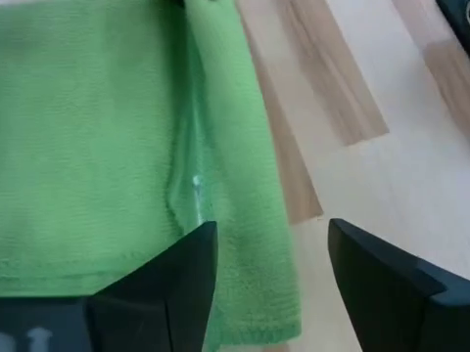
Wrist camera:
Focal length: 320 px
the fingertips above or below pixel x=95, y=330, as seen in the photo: above
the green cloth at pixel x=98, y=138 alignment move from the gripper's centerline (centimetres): 8 to the left / 2 up
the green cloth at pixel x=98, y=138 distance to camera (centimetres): 14
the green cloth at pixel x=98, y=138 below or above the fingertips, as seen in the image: above
